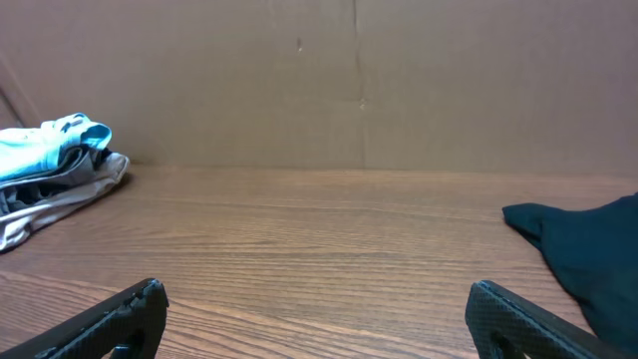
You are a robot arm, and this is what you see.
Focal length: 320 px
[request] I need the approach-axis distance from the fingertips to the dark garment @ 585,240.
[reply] That'd be 8.6 inches.
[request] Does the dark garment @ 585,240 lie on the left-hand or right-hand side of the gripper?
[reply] For the dark garment @ 585,240, it's right.
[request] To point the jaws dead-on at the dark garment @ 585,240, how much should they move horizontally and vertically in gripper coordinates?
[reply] Go 11.5 inches to the right and 5.3 inches down.
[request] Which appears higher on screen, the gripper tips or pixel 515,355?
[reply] The gripper tips are higher in the camera image.
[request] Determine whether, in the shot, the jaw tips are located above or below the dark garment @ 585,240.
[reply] The jaw tips appear below the dark garment @ 585,240 in the shot.
